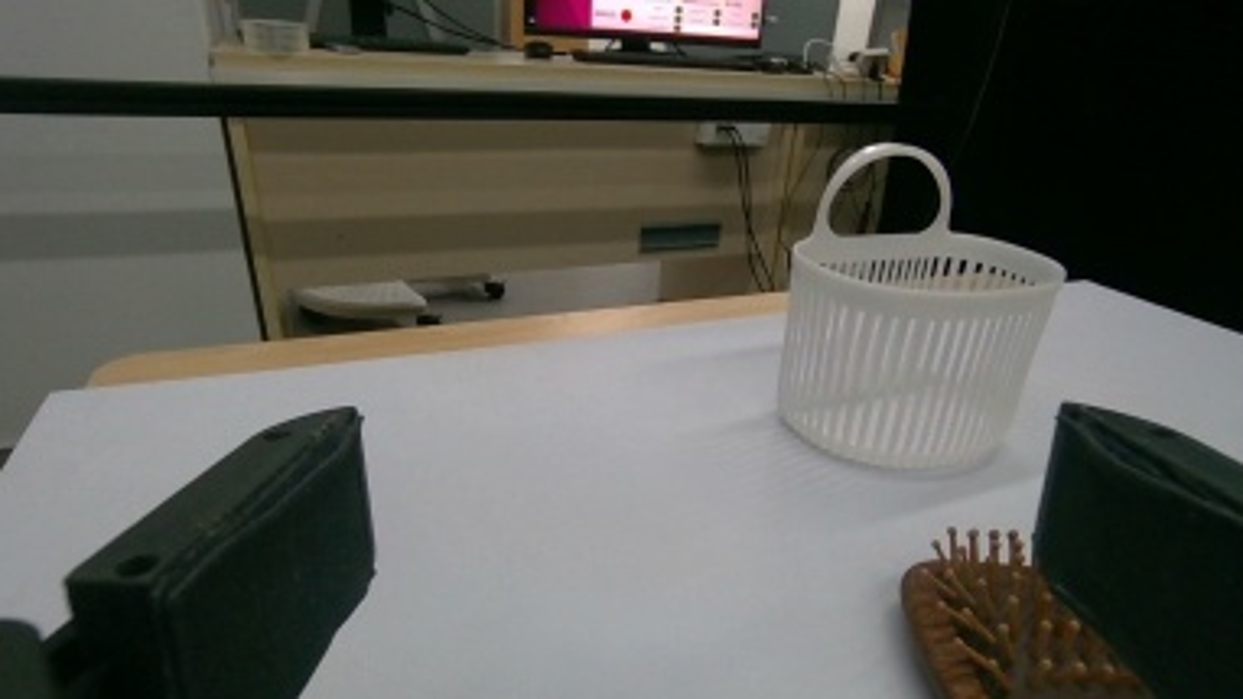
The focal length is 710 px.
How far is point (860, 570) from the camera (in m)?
0.280
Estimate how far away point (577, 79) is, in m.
1.396
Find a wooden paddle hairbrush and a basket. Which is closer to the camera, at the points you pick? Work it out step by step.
Wooden paddle hairbrush: at (1036, 690), depth ≈ 20.4 cm
Basket: at (919, 313), depth ≈ 30.1 cm
Compare the depths: 20.4 < 30.1
Closer to the camera: wooden paddle hairbrush
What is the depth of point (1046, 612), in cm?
22.0
